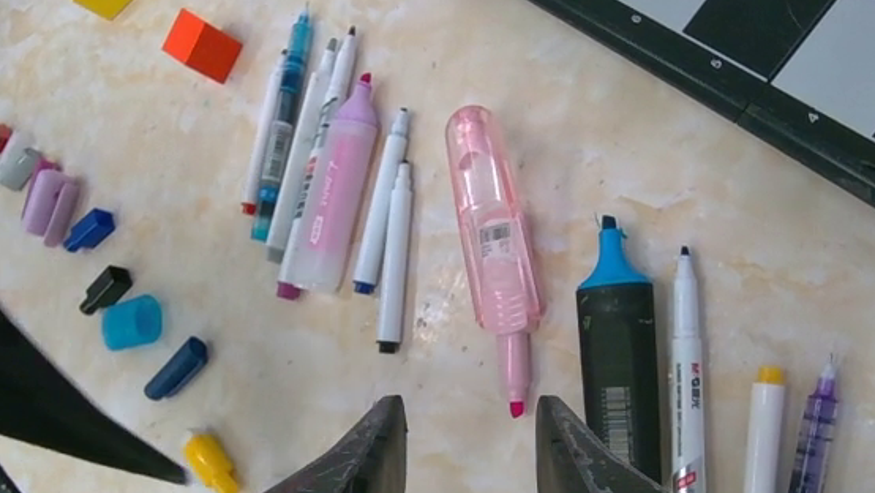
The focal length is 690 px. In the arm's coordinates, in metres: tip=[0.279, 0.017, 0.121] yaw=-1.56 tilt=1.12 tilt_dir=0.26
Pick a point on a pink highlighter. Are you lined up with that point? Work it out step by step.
Pink highlighter: at (491, 223)
Spot straight below the gripper: (614, 429)
Offset right in the image ≈ -0.039 m
Offset up in the image ≈ 0.076 m
Image right, in the arm's axes = (cos(yaw), sin(yaw)) = (cos(-1.56), sin(-1.56)) = (0.011, -1.000)
Image up, in the arm's axes = (-sin(yaw), cos(yaw)) = (1.000, 0.011)
Move = offset right * image right + offset up * image up = -0.039 * (0.011, -1.000) + 0.076 * (1.000, 0.011) = (0.076, 0.040) m
Goal = tip + move = (0.279, 0.017) + (0.076, 0.040) = (0.355, 0.057) m
Distance to move = sqrt(0.076^2 + 0.040^2) = 0.086 m
Lined up (within 0.02 m)? 0.086 >= 0.02, so no
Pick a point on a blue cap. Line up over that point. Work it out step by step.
Blue cap: at (613, 274)
Spot straight below the gripper: (614, 429)
Offset right in the image ≈ 0.006 m
Offset up in the image ≈ 0.053 m
Image right, in the arm's axes = (cos(yaw), sin(yaw)) = (cos(-1.56), sin(-1.56)) = (0.011, -1.000)
Image up, in the arm's axes = (-sin(yaw), cos(yaw)) = (1.000, 0.011)
Move = offset right * image right + offset up * image up = 0.006 * (0.011, -1.000) + 0.053 * (1.000, 0.011) = (0.053, -0.005) m
Goal = tip + move = (0.279, 0.017) + (0.053, -0.005) = (0.332, 0.012) m
Distance to move = sqrt(0.053^2 + (-0.005)^2) = 0.053 m
Already lined up (within 0.02 m)? 0.053 >= 0.02, so no
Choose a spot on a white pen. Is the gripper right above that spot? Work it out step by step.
White pen: at (403, 196)
Spot straight below the gripper: (614, 429)
Offset right in the image ≈ -0.088 m
Offset up in the image ≈ 0.100 m
Image right, in the arm's axes = (cos(yaw), sin(yaw)) = (cos(-1.56), sin(-1.56)) = (0.011, -1.000)
Image up, in the arm's axes = (-sin(yaw), cos(yaw)) = (1.000, 0.011)
Move = offset right * image right + offset up * image up = -0.088 * (0.011, -1.000) + 0.100 * (1.000, 0.011) = (0.099, 0.089) m
Goal = tip + move = (0.279, 0.017) + (0.099, 0.089) = (0.378, 0.106) m
Distance to move = sqrt(0.099^2 + 0.089^2) = 0.133 m
Lined up (within 0.02 m)? 0.133 >= 0.02, so no
